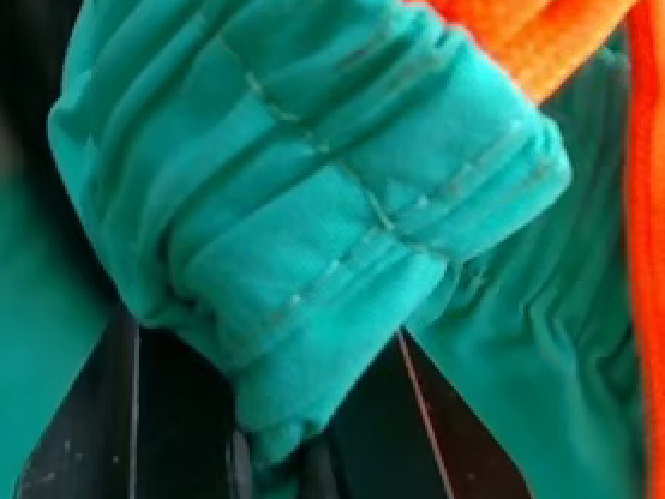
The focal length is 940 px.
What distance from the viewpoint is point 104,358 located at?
2.61 inches

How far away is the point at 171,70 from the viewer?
65 millimetres

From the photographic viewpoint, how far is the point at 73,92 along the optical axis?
0.251 ft

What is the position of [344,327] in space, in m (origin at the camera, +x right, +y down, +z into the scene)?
(0.001, 0.005, 0.063)

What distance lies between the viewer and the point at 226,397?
0.211 feet

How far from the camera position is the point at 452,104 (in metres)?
0.059

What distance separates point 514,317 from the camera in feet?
0.397

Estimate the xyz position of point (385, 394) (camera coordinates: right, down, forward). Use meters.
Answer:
(0.003, 0.010, 0.066)

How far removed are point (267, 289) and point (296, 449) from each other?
0.038ft

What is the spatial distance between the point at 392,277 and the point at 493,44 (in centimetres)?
1.9

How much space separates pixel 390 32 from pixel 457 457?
2.8 cm

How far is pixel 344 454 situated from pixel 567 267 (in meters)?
0.063

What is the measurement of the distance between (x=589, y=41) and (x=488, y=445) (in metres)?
0.030

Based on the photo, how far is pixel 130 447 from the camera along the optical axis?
60mm

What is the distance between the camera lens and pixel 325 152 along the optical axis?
0.202ft

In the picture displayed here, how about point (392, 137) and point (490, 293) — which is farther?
point (490, 293)

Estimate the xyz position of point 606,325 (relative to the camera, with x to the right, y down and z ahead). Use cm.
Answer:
(3.2, 0.9, 12.0)

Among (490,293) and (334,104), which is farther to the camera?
(490,293)

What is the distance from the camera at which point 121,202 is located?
70 mm

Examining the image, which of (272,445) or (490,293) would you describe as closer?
(272,445)
